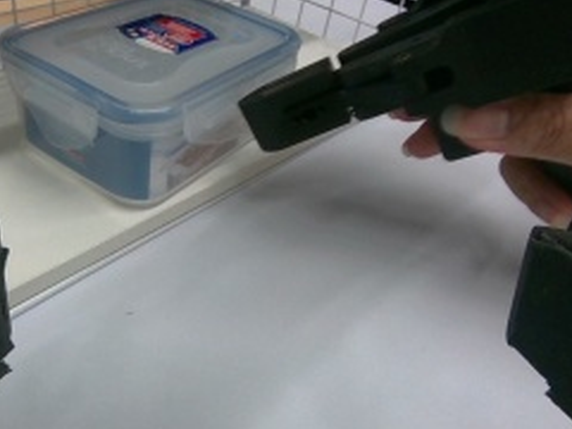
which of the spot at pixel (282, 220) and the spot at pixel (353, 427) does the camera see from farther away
spot at pixel (282, 220)
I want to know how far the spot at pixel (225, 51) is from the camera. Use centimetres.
23.2
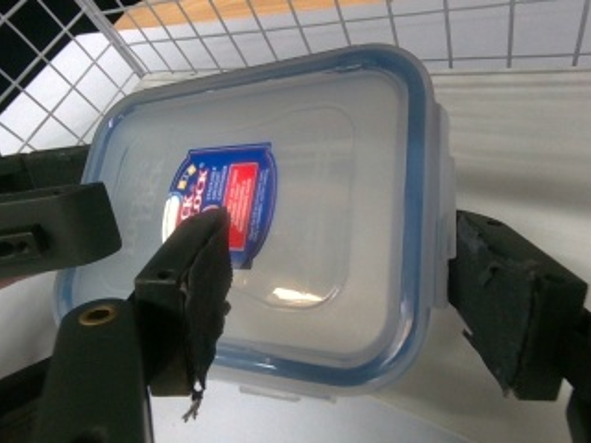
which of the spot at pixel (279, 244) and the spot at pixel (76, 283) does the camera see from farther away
spot at pixel (76, 283)
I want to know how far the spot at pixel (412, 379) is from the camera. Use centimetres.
12.9
